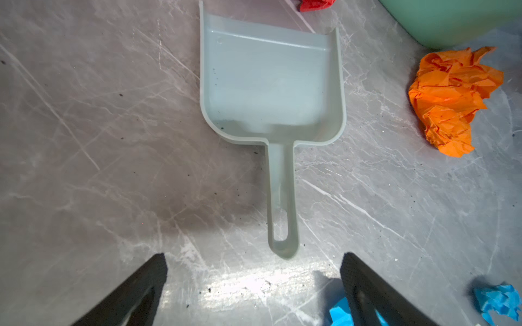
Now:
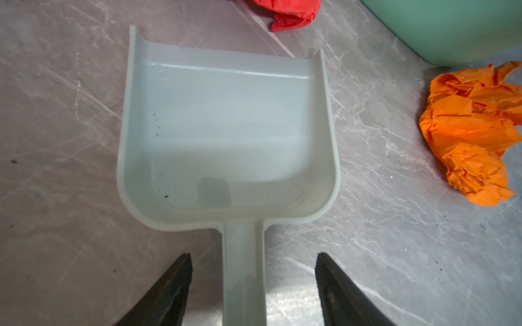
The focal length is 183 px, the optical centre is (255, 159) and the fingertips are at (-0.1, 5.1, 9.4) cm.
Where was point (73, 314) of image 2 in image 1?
[163, 199]
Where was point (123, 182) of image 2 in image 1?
[204, 107]
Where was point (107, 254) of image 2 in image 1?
[183, 163]
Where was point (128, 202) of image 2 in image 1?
[208, 120]
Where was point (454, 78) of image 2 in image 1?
[438, 56]
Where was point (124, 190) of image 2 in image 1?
[205, 112]
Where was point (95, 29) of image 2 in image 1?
[170, 2]
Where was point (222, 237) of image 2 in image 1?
[268, 148]
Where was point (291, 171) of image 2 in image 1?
[308, 119]
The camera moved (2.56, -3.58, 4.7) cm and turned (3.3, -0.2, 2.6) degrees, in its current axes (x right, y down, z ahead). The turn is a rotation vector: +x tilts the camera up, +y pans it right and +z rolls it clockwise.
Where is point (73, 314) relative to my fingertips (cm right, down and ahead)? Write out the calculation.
Match in image 1: (163, 199)
Lens distortion: small
Without the rotation = (163, 199) rotated by (-3.3, 0.2, -2.6) degrees = (165, 214)
Parallax in y = 214 - 314 = -100 px
Pixels from centre = 214 - 159 = 55 px
Depth = (focal length * move down - pixels from centre * move ahead) / parallax = (183 * (-3.58) - 55 * 4.7) / (-100) = (-655.14 - 258.5) / (-100) = -913.64 / (-100) = 9.1 cm
Right of the camera ~ -9.1 cm
Down from the camera ~ 7.3 cm
From the fingertips = (right, down, depth) - fingertips = (-9.1, 7.3, 9.1) - (-0.1, 5.1, 9.4) = (-9.0, 2.2, -0.3) cm
Would the fingertips close on that exact spot? no
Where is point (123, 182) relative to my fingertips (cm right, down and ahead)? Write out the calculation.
Match in image 1: (204, 107)
Lens distortion: small
Without the rotation = (204, 107) rotated by (-3.3, 0.2, -2.6) degrees = (203, 121)
Parallax in x = 203 - 123 = 80 px
Pixels from centre = 203 - 255 = -52 px
Depth = (focal length * move right - pixels from centre * move ahead) / parallax = (183 * 2.56 - (-52) * 4.7) / 80 = (468.48 - (-244.4)) / 80 = 712.88 / 80 = 8.9 cm
Right of the camera = (x - centre x) * depth / focal length = (123 - 255) * 8.9 / 183 = -6.4 cm
Down from the camera = (y - centre y) * depth / focal length = (182 - 159) * 8.9 / 183 = 1.1 cm
From the fingertips = (right, down, depth) - fingertips = (-6.4, 1.1, 8.9) - (-0.1, 5.1, 9.4) = (-6.3, -4.0, -0.5) cm
Would the fingertips close on that exact spot? no
